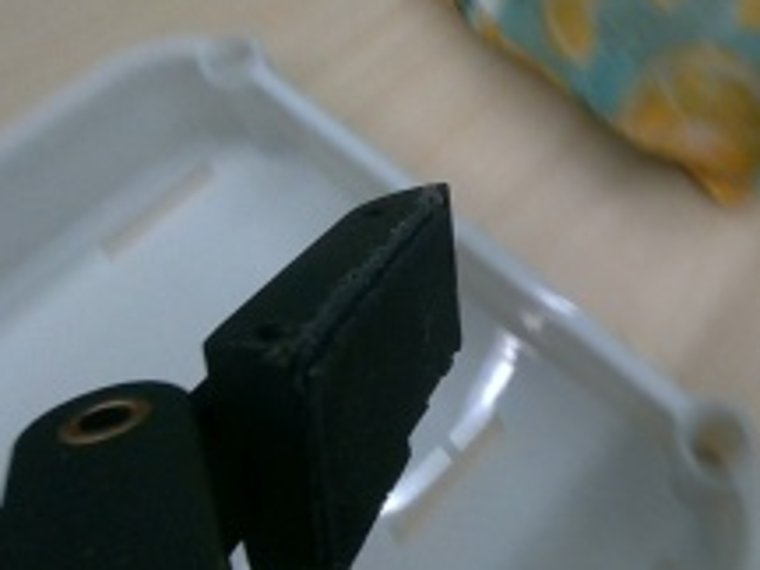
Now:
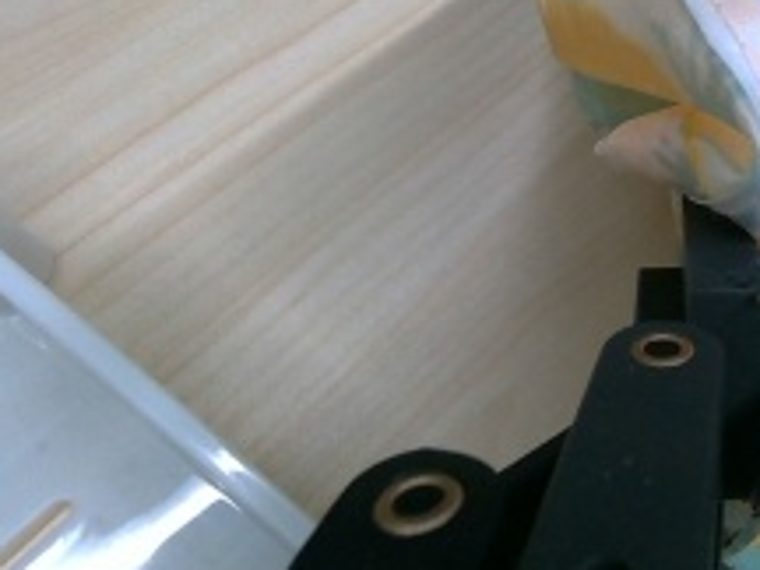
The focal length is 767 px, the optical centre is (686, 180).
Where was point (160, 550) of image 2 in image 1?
hidden
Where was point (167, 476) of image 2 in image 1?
hidden
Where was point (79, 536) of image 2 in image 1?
hidden
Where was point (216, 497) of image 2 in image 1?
hidden
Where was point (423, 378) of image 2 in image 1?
[571, 198]
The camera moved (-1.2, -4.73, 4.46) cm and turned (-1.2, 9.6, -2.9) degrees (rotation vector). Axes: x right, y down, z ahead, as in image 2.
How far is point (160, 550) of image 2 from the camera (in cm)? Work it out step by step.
Match in image 1: hidden, so can't triangulate
Depth ~ 14.7 cm
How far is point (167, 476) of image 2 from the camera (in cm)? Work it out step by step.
Match in image 1: hidden, so can't triangulate
Depth ~ 15.3 cm
